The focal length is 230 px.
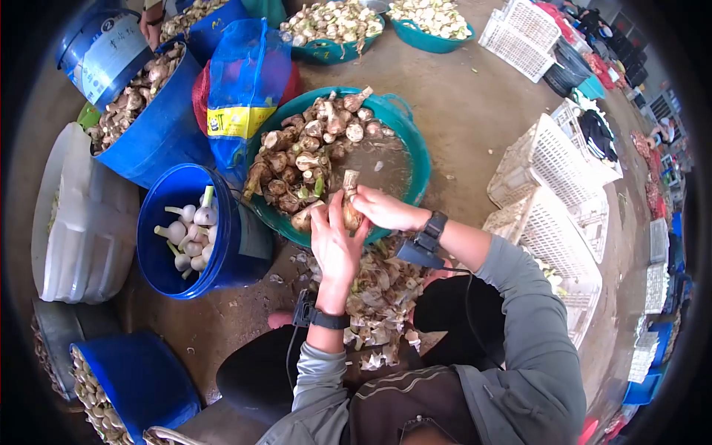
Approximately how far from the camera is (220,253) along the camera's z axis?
394 millimetres

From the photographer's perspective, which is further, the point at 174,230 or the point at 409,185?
the point at 409,185

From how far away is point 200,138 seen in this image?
0.629 m

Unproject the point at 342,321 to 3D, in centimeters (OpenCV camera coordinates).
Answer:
(-1.6, 14.9, 32.9)

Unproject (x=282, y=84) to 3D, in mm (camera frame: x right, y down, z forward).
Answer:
(-230, -465, 624)

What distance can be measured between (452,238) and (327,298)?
207mm

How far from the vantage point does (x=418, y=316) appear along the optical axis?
2.115 ft

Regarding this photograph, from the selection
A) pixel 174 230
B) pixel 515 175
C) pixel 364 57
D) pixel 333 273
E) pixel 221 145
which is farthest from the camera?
pixel 364 57

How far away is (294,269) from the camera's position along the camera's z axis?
737 millimetres

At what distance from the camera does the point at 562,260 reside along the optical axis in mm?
608

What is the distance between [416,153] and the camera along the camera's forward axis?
65.8 centimetres

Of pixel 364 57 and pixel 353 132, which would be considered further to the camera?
pixel 364 57

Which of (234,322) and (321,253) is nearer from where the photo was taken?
(321,253)

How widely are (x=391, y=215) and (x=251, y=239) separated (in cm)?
38.2

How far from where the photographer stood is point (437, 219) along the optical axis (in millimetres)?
308

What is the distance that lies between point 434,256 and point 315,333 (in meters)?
0.215

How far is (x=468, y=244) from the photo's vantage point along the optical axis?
11.80 inches

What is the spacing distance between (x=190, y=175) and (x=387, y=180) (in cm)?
59.3

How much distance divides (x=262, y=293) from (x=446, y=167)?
84.3 centimetres

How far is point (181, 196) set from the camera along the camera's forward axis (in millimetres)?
505

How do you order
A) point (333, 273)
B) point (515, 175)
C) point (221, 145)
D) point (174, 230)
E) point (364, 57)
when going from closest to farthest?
point (333, 273) < point (174, 230) < point (515, 175) < point (221, 145) < point (364, 57)

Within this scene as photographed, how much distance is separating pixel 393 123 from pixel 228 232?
60.5 centimetres

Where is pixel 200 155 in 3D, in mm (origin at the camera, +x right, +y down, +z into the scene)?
(-546, -252, 660)
